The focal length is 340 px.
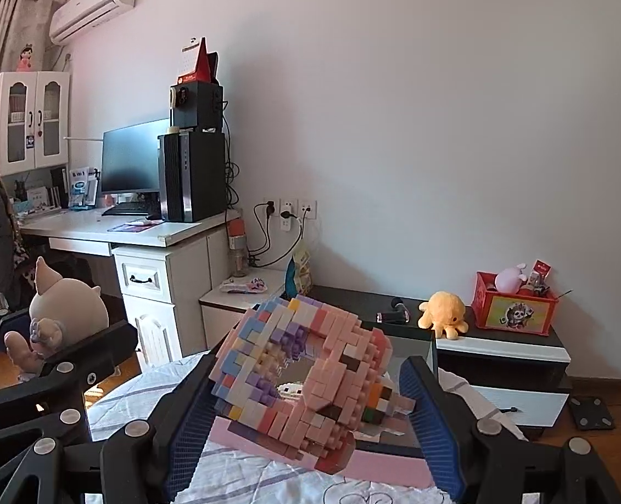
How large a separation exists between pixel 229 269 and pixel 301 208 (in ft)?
1.41

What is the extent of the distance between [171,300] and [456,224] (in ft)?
3.82

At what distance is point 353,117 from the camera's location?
1332 mm

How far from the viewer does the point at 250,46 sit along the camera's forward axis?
1.37 metres

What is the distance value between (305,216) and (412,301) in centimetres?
59.7

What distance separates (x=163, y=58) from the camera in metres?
1.51

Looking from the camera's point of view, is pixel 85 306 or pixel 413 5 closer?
pixel 85 306

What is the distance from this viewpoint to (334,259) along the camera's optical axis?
59.41 inches

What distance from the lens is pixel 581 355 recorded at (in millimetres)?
1233

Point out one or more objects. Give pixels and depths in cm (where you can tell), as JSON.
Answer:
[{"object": "low black-and-white cabinet", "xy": [509, 346], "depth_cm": 104.2}, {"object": "doll", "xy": [61, 316], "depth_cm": 11.8}, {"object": "red toy box", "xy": [514, 307], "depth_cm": 111.3}, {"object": "pastel brick-built model", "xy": [311, 384]}]

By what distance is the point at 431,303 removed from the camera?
1.17 meters

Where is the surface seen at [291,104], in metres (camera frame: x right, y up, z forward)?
(-0.083, 0.651, 1.391)

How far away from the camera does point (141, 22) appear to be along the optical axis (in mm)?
1497

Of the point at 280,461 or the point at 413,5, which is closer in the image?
the point at 280,461

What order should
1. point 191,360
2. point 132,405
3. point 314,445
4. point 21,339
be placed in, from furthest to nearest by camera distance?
1. point 191,360
2. point 132,405
3. point 21,339
4. point 314,445

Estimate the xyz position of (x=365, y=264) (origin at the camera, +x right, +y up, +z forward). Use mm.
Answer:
(240, -52, 1472)

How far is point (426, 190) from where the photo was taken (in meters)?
1.32

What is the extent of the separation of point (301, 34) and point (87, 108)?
1520mm
